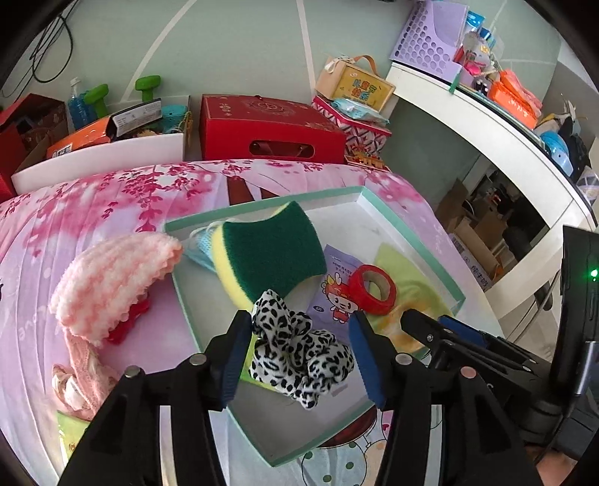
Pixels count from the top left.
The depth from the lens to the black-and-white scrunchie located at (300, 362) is 11.2 centimeters.
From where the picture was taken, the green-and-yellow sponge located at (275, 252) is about 17.6 centimeters away.
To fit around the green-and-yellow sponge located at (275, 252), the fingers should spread 6.1 centimeters.
